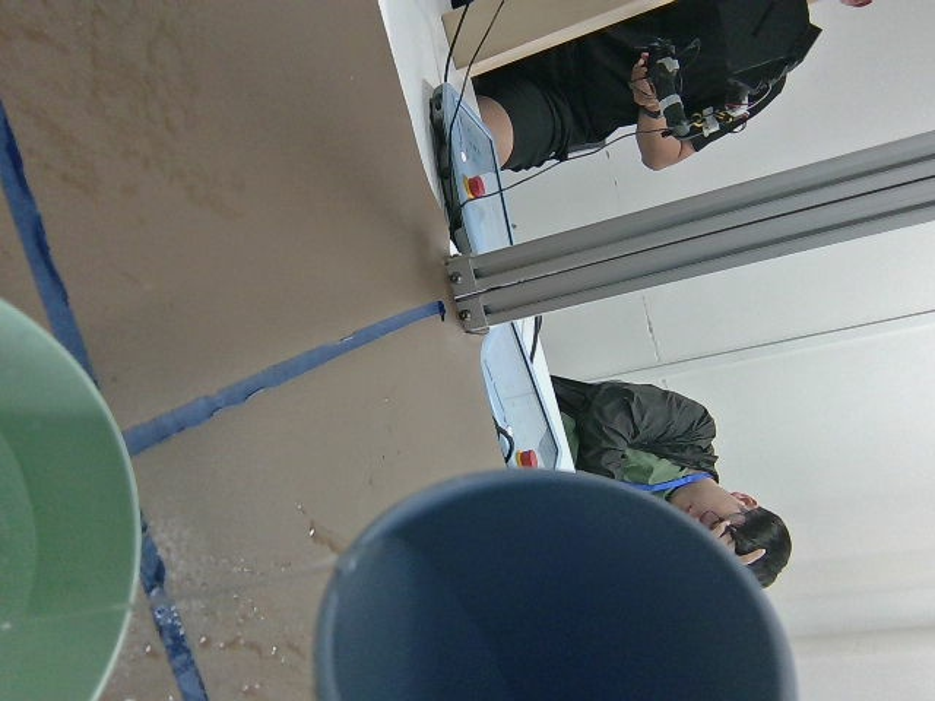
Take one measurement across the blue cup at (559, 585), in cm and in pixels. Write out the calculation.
Real size ≈ 10.0 cm
Edge pixels: (329, 585), (757, 585)
Size in pixels = 757 − 329 = 428 px
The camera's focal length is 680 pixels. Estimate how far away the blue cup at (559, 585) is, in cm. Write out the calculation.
Depth = focal length × real size / size in pixels = 680 × 10.0 / 428 = 15.9 cm
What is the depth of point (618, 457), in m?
1.492
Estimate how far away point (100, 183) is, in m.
0.257
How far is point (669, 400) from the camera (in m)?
1.587
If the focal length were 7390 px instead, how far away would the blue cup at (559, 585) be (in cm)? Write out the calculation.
Depth = focal length × real size / size in pixels = 7390 × 10.0 / 428 = 172.7 cm
